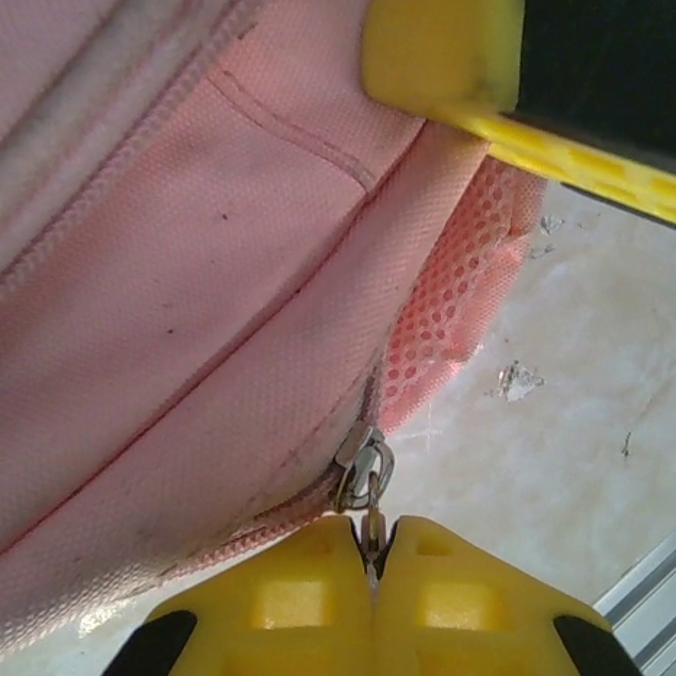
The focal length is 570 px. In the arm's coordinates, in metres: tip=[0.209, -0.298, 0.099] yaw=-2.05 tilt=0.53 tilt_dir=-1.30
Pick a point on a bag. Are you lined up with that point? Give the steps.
Bag: pixel (134, 311)
Where the gripper would land: (263, 431)
Gap right in the image ≈ -0.036 m
Gap up in the image ≈ 0.040 m
Image right, in the arm's axes = (cos(yaw), sin(yaw)) = (cos(-2.05), sin(-2.05)) = (-0.461, -0.887)
Image up, in the arm's axes = (-sin(yaw), cos(yaw)) = (0.887, -0.461)
Move = gap right · image right + gap up · image up = -0.036 · (-0.461, -0.887) + 0.040 · (0.887, -0.461) = (0.052, 0.013) m
New position = tip + move = (0.209, -0.298) + (0.052, 0.013) = (0.261, -0.285) m
Distance to move = √(0.052² + 0.013²) = 0.054 m
Lined up (within 0.02 m)? 0.054 ≥ 0.02, so no
